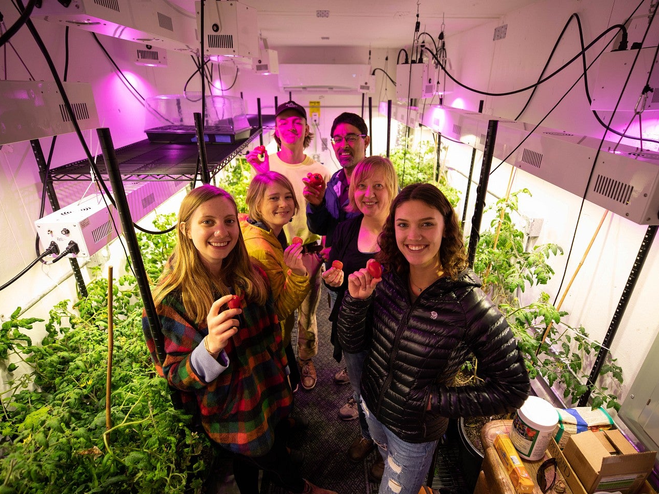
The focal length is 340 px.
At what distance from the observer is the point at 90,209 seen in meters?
1.55

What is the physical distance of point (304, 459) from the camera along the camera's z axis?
217 centimetres

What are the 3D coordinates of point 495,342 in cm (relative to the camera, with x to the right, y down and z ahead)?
(57, 32, 114)

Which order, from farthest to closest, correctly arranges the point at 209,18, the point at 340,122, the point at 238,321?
the point at 340,122, the point at 209,18, the point at 238,321

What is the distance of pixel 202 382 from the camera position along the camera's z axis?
4.07 ft

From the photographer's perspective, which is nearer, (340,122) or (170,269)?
(170,269)

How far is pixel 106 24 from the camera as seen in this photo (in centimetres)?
140

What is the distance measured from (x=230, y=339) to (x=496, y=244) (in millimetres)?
1975

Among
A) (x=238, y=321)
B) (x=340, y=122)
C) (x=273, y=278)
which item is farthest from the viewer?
(x=340, y=122)

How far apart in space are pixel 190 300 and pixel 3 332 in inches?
30.4

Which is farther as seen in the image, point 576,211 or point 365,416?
point 576,211

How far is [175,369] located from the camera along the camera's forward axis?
128cm

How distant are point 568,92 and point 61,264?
318 cm

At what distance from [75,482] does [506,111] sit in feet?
11.5

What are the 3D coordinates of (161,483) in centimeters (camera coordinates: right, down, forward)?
(-57, 80, 119)

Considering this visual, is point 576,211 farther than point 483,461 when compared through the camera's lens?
Yes

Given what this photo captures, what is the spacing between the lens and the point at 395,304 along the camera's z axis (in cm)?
133

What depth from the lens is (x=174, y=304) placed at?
1271 millimetres

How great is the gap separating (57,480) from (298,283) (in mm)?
967

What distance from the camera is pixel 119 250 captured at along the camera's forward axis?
2460 millimetres

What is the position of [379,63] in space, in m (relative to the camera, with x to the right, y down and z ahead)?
(0.89, -3.21, 5.96)

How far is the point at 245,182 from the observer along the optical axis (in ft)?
13.2

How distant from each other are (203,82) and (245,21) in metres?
0.78
